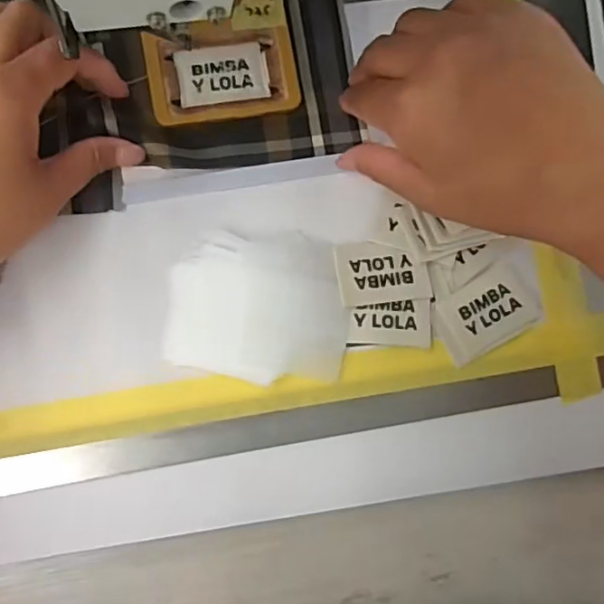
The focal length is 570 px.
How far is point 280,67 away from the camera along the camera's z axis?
0.317 meters

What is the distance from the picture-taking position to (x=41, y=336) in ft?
0.928

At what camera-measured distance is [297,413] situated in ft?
0.980

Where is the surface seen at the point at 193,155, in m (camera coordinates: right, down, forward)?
(-0.058, -0.079, 0.302)

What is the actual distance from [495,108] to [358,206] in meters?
0.100

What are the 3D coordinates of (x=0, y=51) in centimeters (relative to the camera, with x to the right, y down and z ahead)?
(-13.8, -11.4, 25.1)

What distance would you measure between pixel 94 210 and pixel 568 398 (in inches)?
10.85

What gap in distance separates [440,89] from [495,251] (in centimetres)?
12.0

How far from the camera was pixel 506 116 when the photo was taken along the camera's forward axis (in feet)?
0.752

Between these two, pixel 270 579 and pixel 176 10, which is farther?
pixel 270 579

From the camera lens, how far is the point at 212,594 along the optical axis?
0.982 feet

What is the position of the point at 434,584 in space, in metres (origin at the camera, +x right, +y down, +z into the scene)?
(0.072, 0.155, 0.316)

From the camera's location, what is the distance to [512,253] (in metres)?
0.326

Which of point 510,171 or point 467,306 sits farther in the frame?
point 467,306

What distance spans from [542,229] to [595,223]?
0.019 meters

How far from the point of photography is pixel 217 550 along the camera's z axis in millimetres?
302

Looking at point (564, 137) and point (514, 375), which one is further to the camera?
point (514, 375)

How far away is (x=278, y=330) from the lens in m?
0.296

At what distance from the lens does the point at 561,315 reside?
326mm

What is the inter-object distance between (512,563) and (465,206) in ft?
0.688

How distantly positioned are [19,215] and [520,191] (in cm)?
21.9
